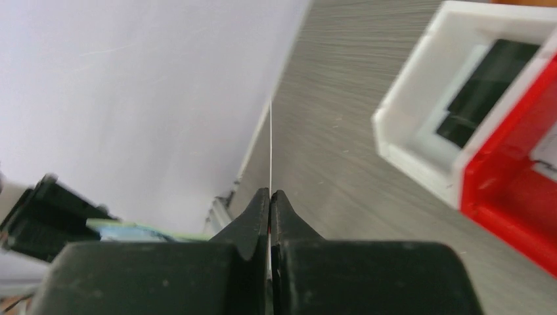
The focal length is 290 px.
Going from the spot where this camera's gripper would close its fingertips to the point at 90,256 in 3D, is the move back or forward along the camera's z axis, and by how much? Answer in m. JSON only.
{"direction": "back", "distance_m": 0.116}

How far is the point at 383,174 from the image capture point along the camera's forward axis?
400 mm

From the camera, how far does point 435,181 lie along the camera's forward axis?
302 millimetres

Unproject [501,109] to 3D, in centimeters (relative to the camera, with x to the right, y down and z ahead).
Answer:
(18.8, -4.2, 23.3)

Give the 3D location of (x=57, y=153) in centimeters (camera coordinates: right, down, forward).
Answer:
(-47.2, -1.7, 61.0)

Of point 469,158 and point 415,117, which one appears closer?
point 469,158

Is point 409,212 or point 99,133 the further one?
point 99,133

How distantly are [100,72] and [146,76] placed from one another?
0.088 meters

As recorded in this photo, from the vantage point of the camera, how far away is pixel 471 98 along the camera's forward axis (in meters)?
0.301

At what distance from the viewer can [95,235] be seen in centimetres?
30.5

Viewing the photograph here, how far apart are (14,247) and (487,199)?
44.5 cm

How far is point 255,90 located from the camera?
0.769m

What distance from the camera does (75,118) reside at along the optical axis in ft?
1.968

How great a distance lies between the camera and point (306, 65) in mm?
610

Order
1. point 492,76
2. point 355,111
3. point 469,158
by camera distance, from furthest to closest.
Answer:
point 355,111 → point 492,76 → point 469,158

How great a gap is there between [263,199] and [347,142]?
1.217 feet

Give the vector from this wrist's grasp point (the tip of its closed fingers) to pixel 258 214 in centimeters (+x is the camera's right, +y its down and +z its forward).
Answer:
(-0.3, 0.2, -4.4)

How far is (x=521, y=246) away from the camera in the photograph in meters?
0.235

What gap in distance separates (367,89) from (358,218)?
0.205 meters

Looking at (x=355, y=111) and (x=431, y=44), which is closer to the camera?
(x=431, y=44)

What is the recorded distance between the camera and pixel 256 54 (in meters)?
0.729

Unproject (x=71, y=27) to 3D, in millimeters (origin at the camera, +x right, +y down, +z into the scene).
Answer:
(-391, -256, 539)

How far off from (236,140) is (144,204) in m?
0.297

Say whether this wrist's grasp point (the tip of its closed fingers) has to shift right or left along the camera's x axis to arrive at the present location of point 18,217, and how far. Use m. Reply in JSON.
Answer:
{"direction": "left", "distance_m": 0.242}

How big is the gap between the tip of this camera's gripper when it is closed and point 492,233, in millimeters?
235

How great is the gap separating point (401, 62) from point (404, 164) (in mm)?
172

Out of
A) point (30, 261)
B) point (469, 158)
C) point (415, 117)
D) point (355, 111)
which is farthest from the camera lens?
point (30, 261)
